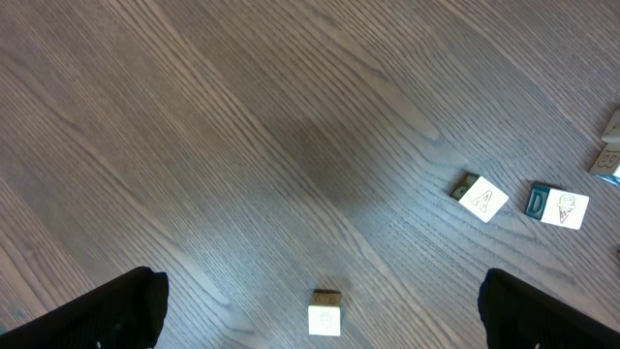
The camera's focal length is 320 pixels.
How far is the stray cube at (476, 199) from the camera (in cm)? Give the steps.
True span ≈ 2.8 cm
Opposite edges: (469, 209), (489, 183)
Span in pixels = √((489 - 469)² + (209 - 183)²) = 33 px
Depth = focal length × true span / span in pixels = 320 × 2.8 / 33 = 27.2 cm
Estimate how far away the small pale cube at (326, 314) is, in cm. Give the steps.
True span ≈ 3.1 cm
Opposite edges: (308, 314), (340, 314)
Span in pixels = 340 - 308 = 32 px
Depth = focal length × true span / span in pixels = 320 × 3.1 / 32 = 31.0 cm
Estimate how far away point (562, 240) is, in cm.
29.3
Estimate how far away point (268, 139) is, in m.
0.328
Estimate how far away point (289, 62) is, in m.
0.319
